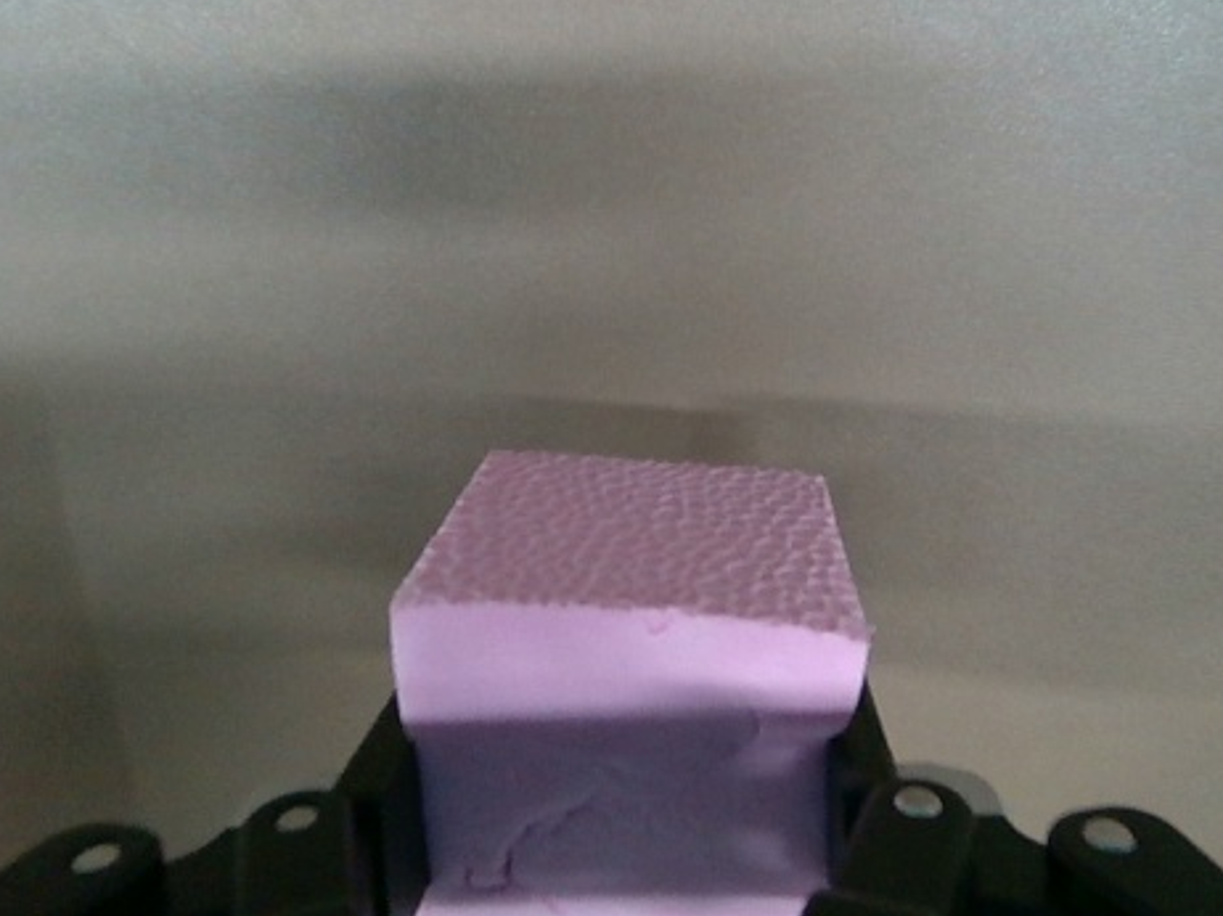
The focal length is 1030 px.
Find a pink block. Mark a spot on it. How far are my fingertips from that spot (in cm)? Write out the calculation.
Where the fingertips would meet: pixel (634, 702), depth ≈ 16.4 cm
Pink block: pixel (628, 641), depth ≈ 12.5 cm
Ahead = object depth − fingertip depth = 12.5 − 16.4 = -3.9 cm
Right of the fingertips ≈ 0.2 cm
Down from the fingertips ≈ -2.2 cm
Straight-line distance = √(ahead² + right² + down²) = √((-3.9)² + 0.2² + (-2.2)²) = 4.5 cm
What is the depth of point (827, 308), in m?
0.221
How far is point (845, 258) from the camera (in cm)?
21.8
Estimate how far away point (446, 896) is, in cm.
13.2
